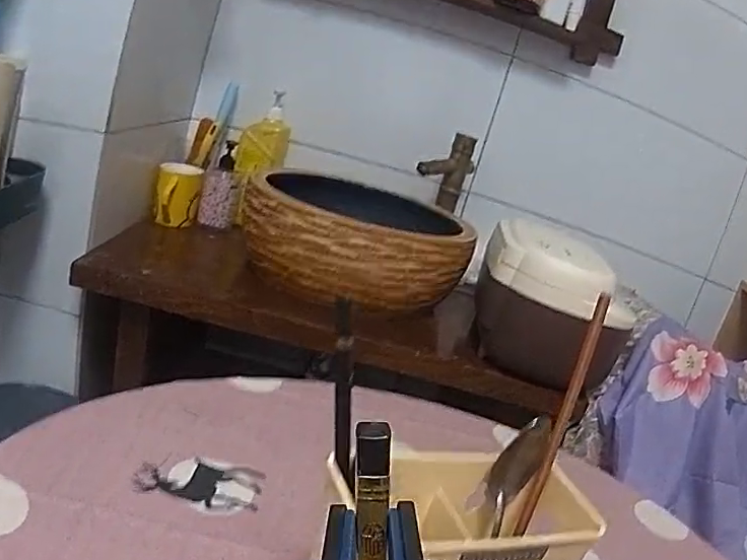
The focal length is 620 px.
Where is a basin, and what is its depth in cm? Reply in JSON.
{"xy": [359, 241], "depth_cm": 84.2}
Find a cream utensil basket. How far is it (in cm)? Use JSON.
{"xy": [519, 546], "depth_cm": 28.5}
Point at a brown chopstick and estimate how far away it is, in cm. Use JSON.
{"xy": [579, 381], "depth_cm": 36.1}
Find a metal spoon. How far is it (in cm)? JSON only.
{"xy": [519, 464], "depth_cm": 34.4}
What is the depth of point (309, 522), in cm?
49.2
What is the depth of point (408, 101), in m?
1.16
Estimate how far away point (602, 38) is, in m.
1.04
